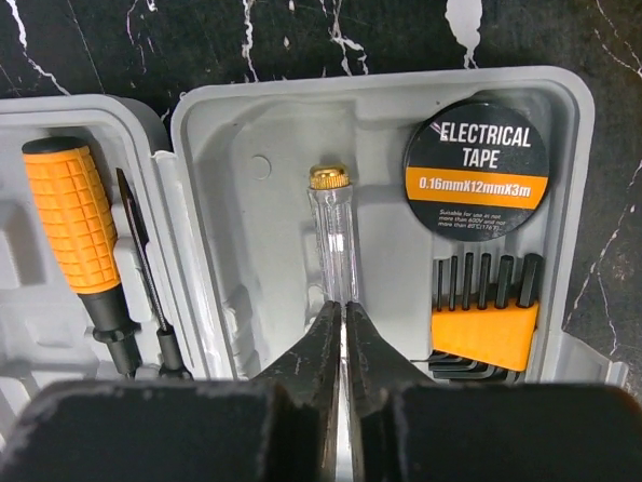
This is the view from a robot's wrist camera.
- Suppose a coordinate system puts the screwdriver seen at 66,185 at a higher x than the gold cap seen at 325,175. Toward which image side, left or right, does x increase?
- left
- If I want to set a napkin beside the gold cap seen at 325,175 on the side facing the screwdriver seen at 66,185, which side of the gold cap seen at 325,175 is that in the image, right or left?
- left
